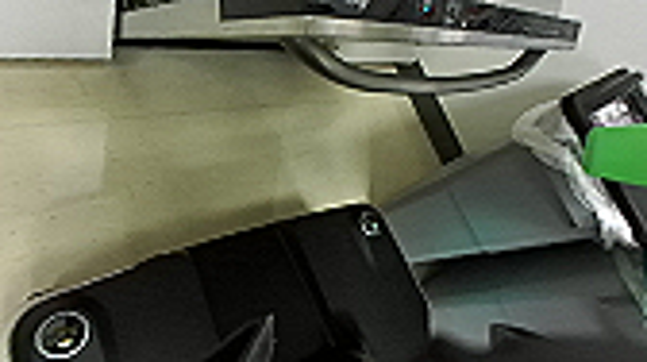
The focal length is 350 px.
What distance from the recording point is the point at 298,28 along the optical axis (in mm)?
303

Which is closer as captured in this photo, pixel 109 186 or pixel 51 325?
pixel 51 325

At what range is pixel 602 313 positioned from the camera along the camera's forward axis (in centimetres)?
67.7

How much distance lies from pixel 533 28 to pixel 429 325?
1.891 feet

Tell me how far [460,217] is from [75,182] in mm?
901

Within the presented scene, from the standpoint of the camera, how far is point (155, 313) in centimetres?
51.0

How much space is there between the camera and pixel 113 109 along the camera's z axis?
854 millimetres

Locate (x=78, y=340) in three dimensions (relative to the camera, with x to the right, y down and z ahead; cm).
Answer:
(-31.2, 20.5, 44.6)

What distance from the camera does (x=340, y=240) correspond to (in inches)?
27.98

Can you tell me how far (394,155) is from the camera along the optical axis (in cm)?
134.1

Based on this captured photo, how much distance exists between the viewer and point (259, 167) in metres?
1.008

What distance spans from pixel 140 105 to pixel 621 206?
1059 mm

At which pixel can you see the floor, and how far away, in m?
[144,175], 0.838 m

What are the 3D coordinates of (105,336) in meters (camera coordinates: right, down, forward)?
(-0.292, 0.210, 0.468)

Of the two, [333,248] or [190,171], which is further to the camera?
[190,171]

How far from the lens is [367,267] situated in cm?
71.4

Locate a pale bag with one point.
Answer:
[579, 163]

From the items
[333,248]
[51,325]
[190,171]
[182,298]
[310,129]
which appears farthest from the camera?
[310,129]

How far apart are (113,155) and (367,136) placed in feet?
2.695
